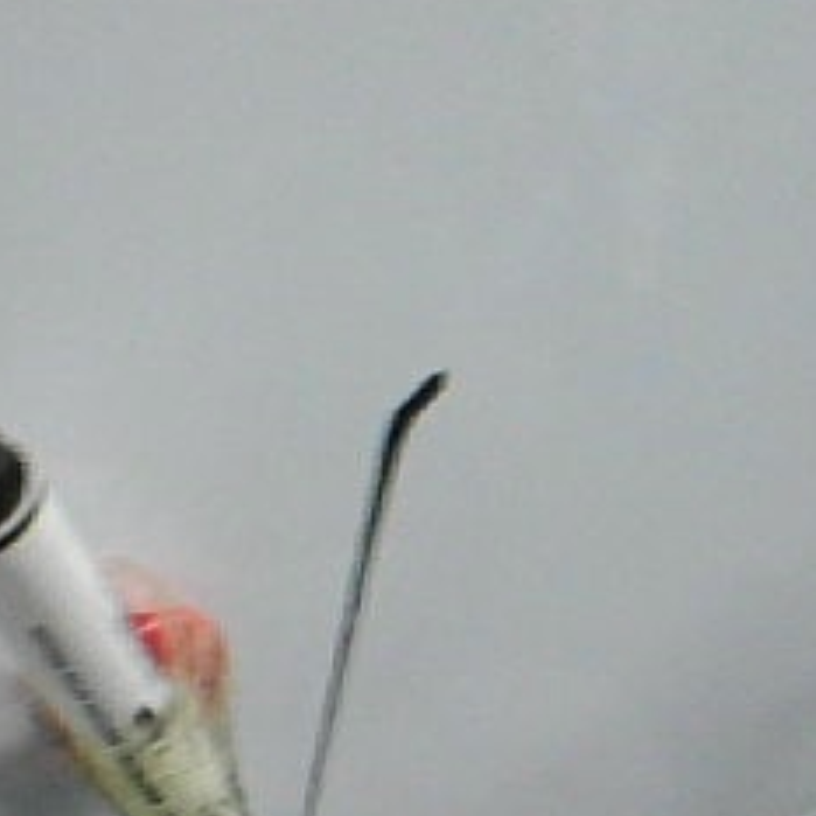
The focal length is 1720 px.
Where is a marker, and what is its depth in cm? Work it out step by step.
Pixel: (148, 737)
Edges: (60, 725), (151, 654)
Size in the image = sqrt((151 - 60)**2 + (725 - 654)**2) = 115 px
Physical size ~ 1.5 cm
Distance from the camera = focal length * physical size / size in the image = 1720 * 1.5 / 115 = 22.4 cm
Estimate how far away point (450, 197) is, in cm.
25.6
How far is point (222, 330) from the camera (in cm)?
24.2
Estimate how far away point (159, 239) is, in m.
0.225
